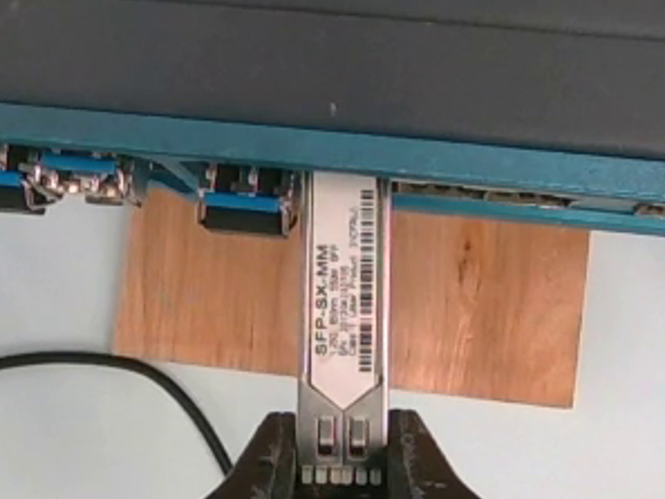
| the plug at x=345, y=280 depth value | 13.0 cm |
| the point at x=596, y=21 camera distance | 11.8 cm |
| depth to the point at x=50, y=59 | 12.5 cm |
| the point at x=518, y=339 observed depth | 41.1 cm |
